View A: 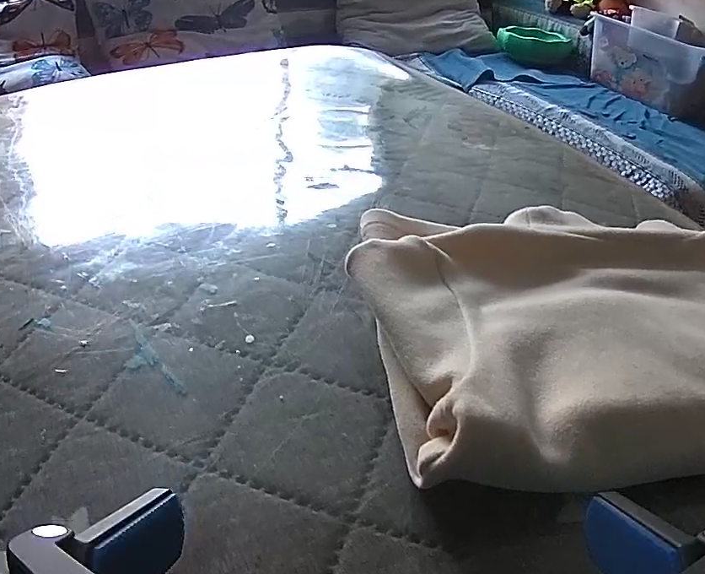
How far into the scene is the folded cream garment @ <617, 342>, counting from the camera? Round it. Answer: ~21 cm
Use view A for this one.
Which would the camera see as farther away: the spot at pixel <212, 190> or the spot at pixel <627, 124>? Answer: The spot at pixel <627, 124>
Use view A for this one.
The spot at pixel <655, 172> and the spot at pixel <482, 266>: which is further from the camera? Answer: The spot at pixel <655, 172>
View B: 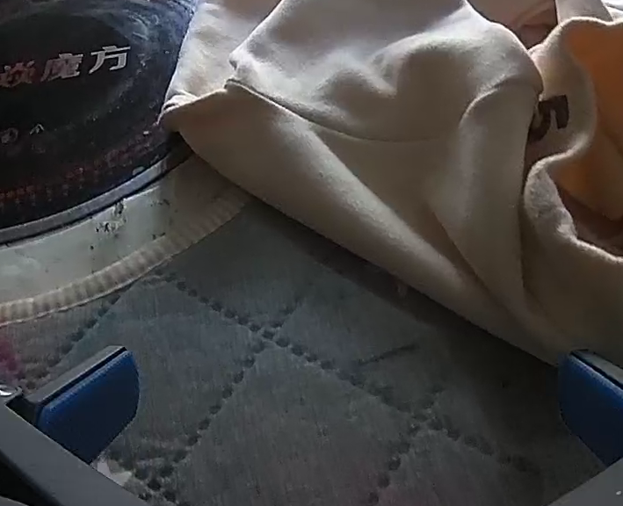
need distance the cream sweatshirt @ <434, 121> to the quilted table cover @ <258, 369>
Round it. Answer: ~10 cm
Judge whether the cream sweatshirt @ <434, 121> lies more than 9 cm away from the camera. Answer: Yes
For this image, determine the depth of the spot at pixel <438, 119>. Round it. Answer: ~21 cm
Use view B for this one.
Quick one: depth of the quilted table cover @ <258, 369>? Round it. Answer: ~18 cm
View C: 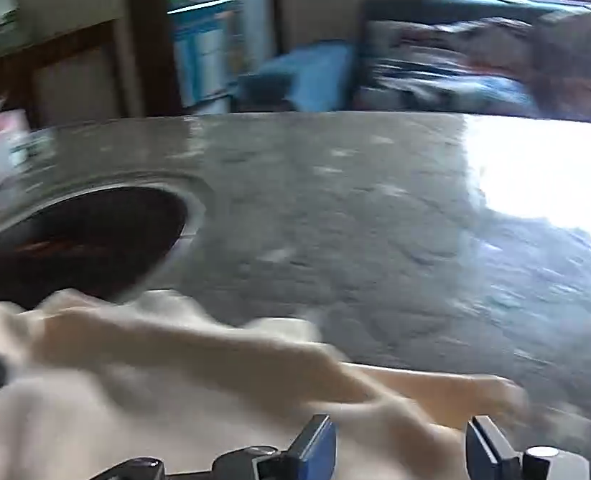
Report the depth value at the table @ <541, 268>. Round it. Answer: ~29 cm
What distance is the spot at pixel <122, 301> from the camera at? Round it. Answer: ~33 cm
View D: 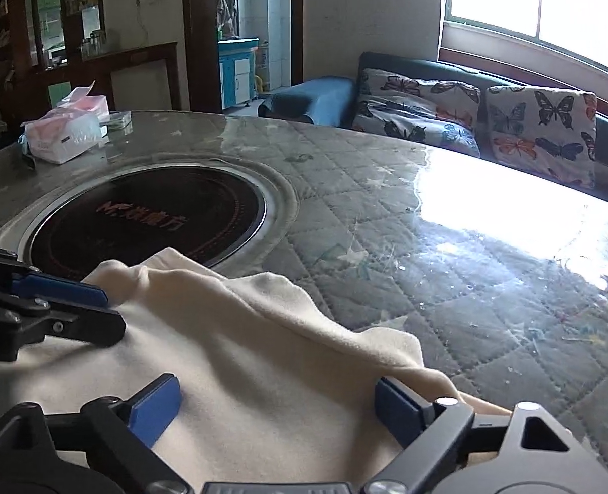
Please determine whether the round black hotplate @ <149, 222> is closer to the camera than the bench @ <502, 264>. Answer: No
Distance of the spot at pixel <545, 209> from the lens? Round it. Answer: ~38 cm
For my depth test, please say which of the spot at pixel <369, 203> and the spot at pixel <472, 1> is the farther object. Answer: The spot at pixel <472, 1>
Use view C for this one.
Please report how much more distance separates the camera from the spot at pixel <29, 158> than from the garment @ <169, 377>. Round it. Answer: ~46 cm
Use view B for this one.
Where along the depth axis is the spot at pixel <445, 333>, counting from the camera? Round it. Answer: ~19 cm
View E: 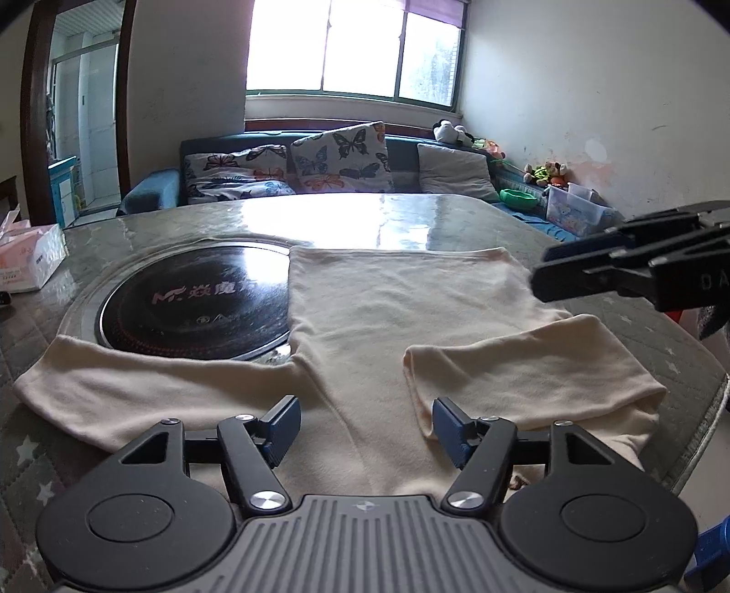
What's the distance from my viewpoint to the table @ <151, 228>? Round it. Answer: ~44 cm
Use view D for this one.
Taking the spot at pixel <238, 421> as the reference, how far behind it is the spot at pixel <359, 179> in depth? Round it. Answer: ~25 cm
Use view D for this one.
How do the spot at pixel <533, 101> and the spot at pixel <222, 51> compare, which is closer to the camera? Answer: The spot at pixel <533, 101>
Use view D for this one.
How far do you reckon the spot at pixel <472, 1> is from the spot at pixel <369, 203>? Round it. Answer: ~261 cm
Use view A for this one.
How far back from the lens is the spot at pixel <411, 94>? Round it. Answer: ~54 cm
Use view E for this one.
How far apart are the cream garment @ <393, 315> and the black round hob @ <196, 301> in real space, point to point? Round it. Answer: ~18 cm
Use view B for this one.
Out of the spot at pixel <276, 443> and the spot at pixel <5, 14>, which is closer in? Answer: The spot at pixel <276, 443>
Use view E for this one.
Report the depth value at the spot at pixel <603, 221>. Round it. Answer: ~163 cm
